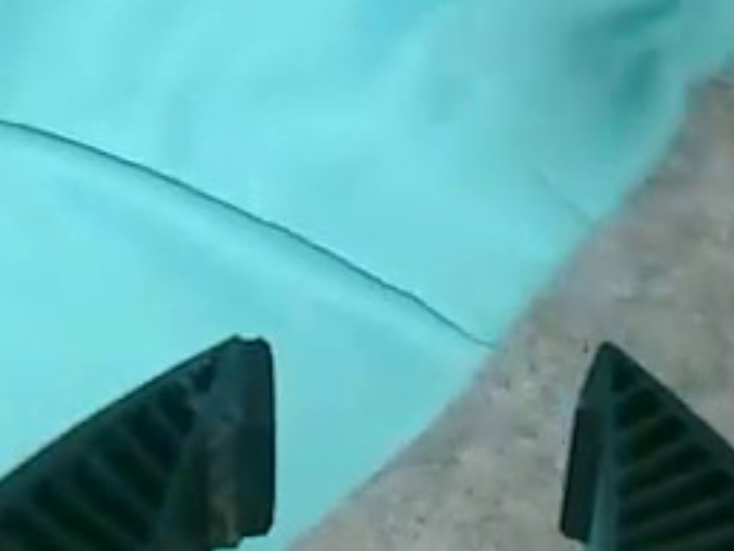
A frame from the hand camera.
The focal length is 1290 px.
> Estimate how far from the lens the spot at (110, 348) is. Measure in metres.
roughly 0.212 m
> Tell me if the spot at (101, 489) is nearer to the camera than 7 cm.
nope
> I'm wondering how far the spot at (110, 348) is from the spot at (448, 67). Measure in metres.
roughly 0.072 m
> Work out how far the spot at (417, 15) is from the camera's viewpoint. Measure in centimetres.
roughly 19.3 cm
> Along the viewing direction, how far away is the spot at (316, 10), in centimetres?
roughly 19.2 cm
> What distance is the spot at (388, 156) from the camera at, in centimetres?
roughly 20.1 cm
